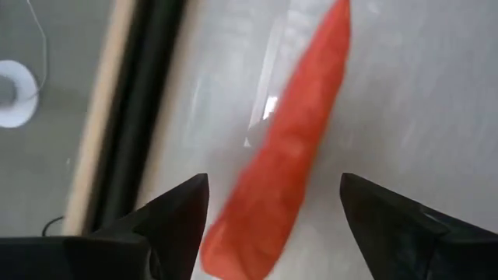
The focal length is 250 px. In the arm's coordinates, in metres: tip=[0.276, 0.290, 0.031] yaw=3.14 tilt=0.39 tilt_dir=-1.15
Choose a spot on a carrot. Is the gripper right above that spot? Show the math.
Carrot: at (288, 148)
Spot straight below the gripper: (275, 184)
Error right in the picture ~ 0.006 m
Error up in the picture ~ 0.017 m
Picture right, in the arm's axes = (cos(yaw), sin(yaw)) = (cos(3.14), sin(3.14)) = (-1.000, 0.002)
Picture up, in the arm's axes = (-sin(yaw), cos(yaw)) = (-0.002, -1.000)
Move = error right * picture right + error up * picture up = 0.006 * (-1.000, 0.002) + 0.017 * (-0.002, -1.000) = (-0.006, -0.017) m
Goal = tip + move = (0.276, 0.290) + (-0.006, -0.017) = (0.270, 0.273) m
Length of the move = sqrt((-0.006)**2 + (-0.017)**2) = 0.018 m
Lined up (within 0.02 m)? 0.018 < 0.02, so yes
